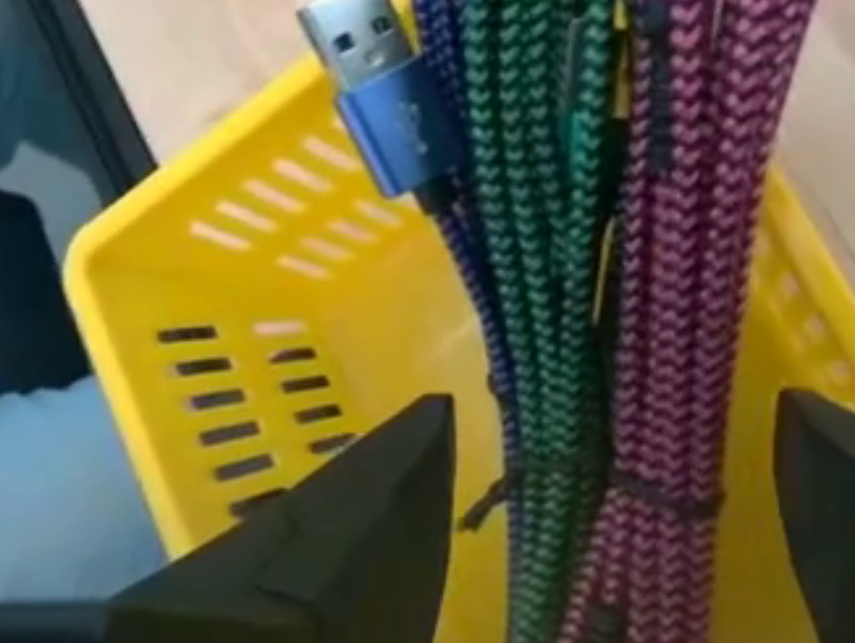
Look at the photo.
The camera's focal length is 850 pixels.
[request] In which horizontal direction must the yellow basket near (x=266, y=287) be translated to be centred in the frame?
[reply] right
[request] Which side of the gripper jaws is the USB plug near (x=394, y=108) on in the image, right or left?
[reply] left
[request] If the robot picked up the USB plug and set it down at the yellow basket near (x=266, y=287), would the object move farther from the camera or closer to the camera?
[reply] farther
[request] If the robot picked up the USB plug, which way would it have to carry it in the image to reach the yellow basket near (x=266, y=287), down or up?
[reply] down
